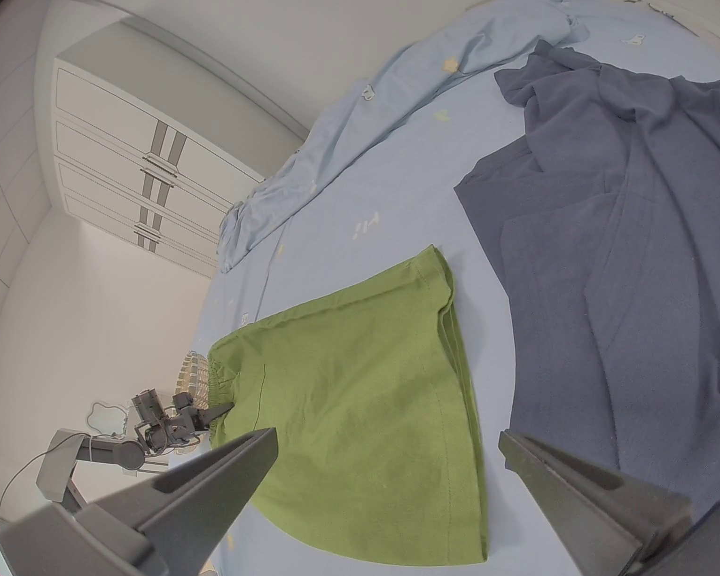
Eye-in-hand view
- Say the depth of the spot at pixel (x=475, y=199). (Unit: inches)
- Estimated at 8.9 in.
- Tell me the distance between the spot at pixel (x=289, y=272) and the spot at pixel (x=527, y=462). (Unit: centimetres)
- About 47.4 cm, straight-line.
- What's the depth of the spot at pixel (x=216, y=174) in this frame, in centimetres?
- The camera is 119.2 cm from the spot at pixel (x=216, y=174).
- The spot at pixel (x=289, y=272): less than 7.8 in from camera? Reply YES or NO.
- NO
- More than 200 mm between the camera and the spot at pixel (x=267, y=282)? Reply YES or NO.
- YES
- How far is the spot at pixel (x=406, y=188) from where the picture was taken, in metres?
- Looks like 0.323 m.
